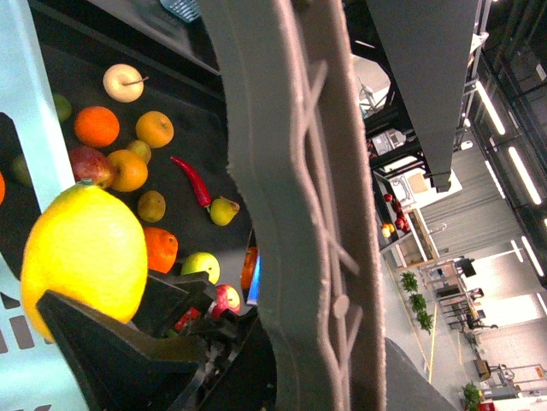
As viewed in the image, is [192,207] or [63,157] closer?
[63,157]

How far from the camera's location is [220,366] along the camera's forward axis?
0.118m

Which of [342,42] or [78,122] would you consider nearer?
[342,42]

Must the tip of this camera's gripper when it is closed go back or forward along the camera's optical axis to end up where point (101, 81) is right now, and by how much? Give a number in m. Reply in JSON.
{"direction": "forward", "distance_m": 0.627}

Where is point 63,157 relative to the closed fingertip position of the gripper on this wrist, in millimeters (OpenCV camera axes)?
(-135, -52, 102)

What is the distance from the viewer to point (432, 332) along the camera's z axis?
0.240 feet

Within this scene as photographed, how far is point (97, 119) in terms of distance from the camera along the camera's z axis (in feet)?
1.993

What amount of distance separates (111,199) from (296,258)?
0.142m

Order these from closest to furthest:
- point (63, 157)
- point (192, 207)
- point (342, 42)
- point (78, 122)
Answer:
1. point (342, 42)
2. point (63, 157)
3. point (78, 122)
4. point (192, 207)

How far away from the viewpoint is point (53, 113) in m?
0.206

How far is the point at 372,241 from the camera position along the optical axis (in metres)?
0.064

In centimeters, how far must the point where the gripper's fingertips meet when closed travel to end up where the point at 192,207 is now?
76.9

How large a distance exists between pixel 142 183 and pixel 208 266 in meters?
0.212

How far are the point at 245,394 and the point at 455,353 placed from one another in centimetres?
4.5

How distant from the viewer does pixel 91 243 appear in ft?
0.501

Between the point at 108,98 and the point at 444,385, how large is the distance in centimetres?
81.3

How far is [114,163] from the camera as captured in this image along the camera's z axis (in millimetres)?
610

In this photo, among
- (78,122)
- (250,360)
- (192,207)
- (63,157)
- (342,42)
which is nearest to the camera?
(342,42)

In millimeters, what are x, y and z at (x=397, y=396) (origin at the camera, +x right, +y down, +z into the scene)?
(29, 44, 78)

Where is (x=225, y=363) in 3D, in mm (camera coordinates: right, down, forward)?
(-17, 55, 121)

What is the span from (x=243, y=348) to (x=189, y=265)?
644 millimetres

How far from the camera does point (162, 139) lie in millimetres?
753

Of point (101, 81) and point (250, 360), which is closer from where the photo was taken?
point (250, 360)

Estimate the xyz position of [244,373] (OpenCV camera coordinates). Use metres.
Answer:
(-0.007, 0.038, 0.079)

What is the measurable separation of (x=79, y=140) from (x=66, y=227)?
22.11 inches

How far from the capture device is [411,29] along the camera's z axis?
0.348 m
